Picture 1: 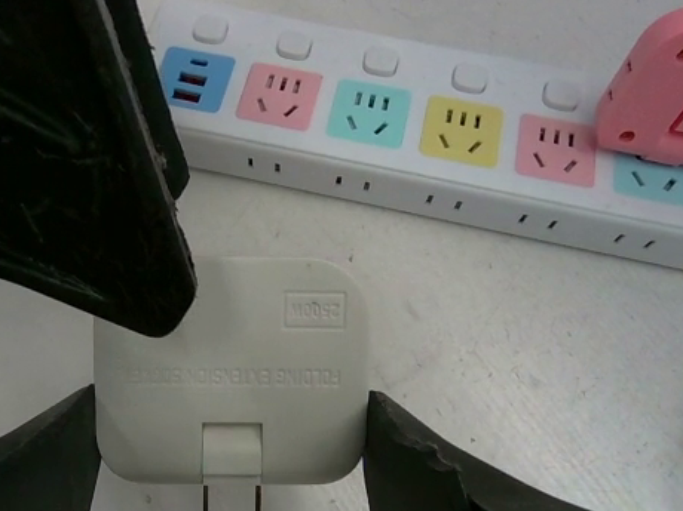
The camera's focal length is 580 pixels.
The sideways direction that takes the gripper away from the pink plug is left.
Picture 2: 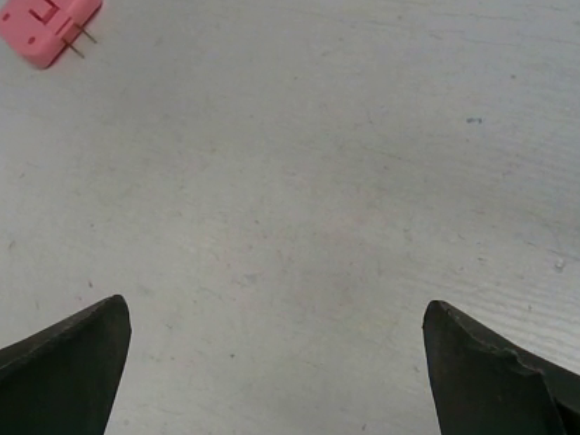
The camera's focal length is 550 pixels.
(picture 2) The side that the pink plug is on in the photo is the left.
